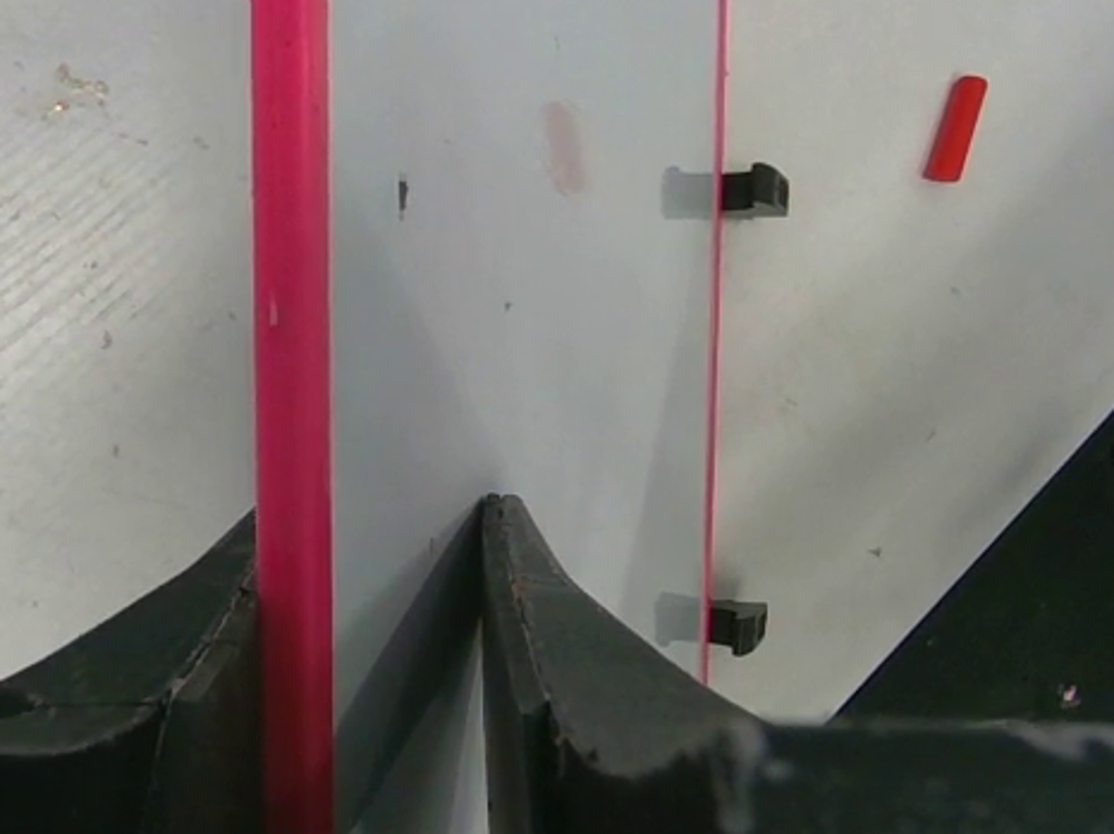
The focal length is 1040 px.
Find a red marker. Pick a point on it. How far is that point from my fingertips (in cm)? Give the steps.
Where the fingertips would meet: at (393, 515), depth ≈ 14.9 cm
Red marker: at (966, 96), depth ≈ 38.8 cm
Forward = object depth − fingertip depth = 38.8 − 14.9 = 23.9 cm
Right of the fingertips ≈ 20.8 cm
Down from the fingertips ≈ -13.1 cm
Total distance = √(forward² + right² + down²) = √(23.9² + 20.8² + (-13.1)²) = 34.3 cm
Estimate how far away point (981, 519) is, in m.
0.414
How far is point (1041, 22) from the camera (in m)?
0.401
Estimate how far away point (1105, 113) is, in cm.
41.4
